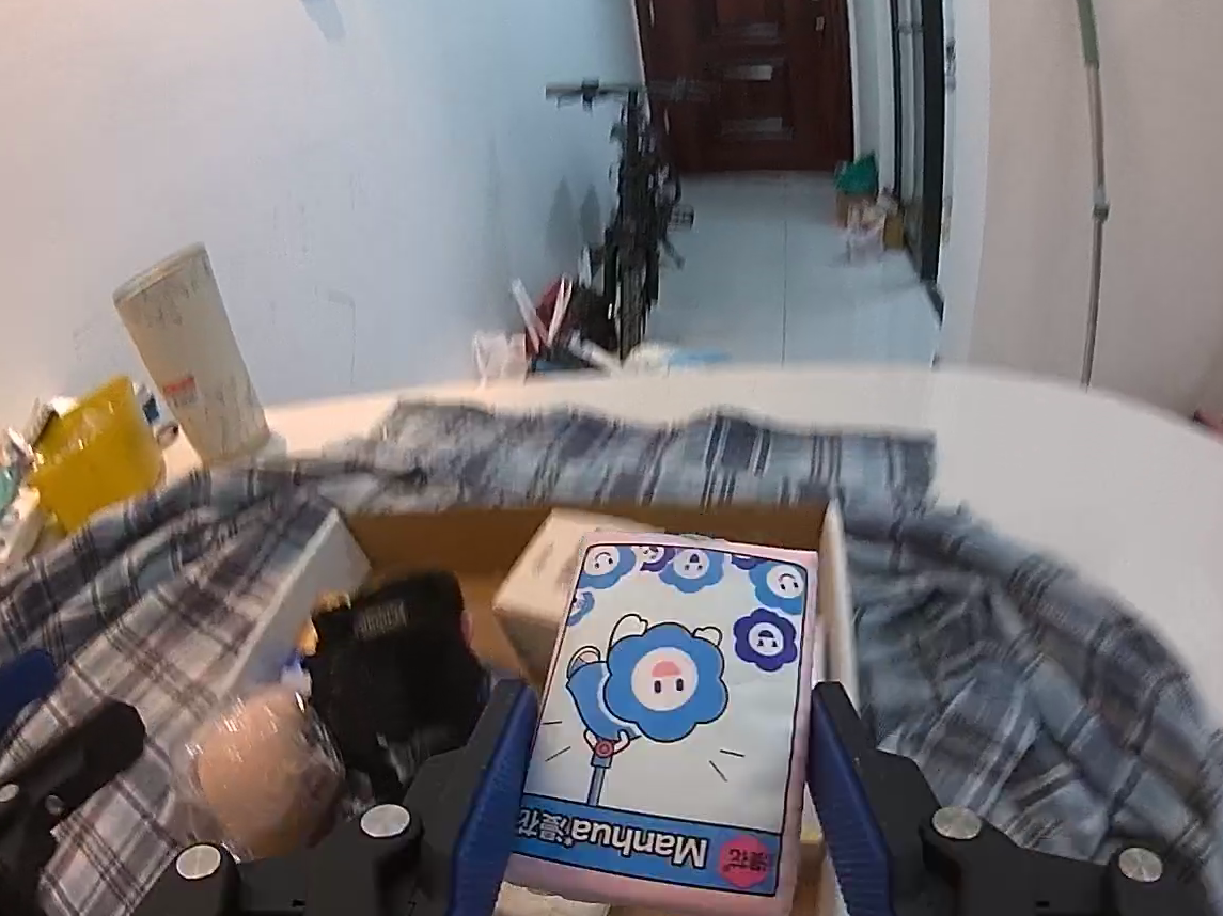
true width of the pink tissue pack seen at <667, 775>: 5cm
the plaid cloth seen at <1040, 708> z distance from camera: 20cm
